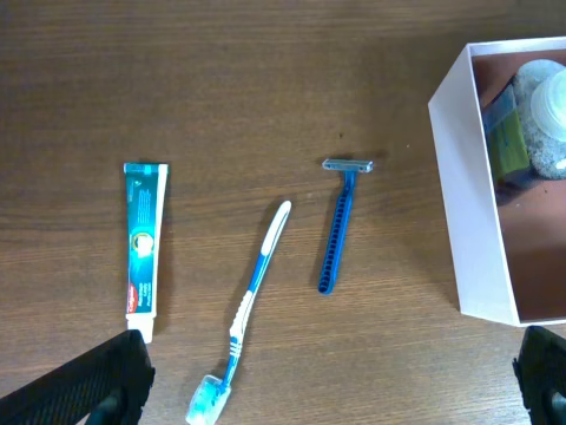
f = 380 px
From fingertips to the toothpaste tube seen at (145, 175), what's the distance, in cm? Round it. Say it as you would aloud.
Twenty-eight centimetres
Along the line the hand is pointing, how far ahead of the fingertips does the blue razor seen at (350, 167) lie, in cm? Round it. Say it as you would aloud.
Twenty-four centimetres
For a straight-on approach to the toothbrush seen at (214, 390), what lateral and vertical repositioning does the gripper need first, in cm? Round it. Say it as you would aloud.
Nine centimetres to the left and eighteen centimetres down
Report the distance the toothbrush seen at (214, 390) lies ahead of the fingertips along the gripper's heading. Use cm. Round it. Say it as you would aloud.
Thirteen centimetres
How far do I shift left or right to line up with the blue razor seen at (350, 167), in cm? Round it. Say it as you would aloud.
One centimetre to the right
